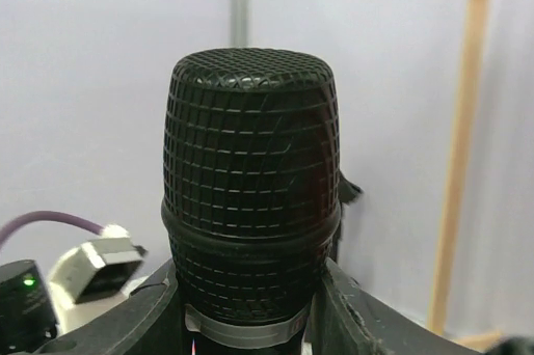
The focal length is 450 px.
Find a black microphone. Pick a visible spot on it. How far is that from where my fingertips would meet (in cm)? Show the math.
Where the fingertips would meet: pixel (252, 262), depth ≈ 14.9 cm
Black microphone: pixel (251, 121), depth ≈ 8.6 cm
Forward = object depth - fingertip depth = 8.6 - 14.9 = -6.3 cm
Right of the fingertips ≈ 0.0 cm
Down from the fingertips ≈ -3.5 cm
Straight-line distance = √(forward² + right² + down²) = √((-6.3)² + 0.0² + (-3.5)²) = 7.2 cm
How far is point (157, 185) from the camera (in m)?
0.978
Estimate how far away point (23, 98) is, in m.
0.765
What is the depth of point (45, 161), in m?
0.812
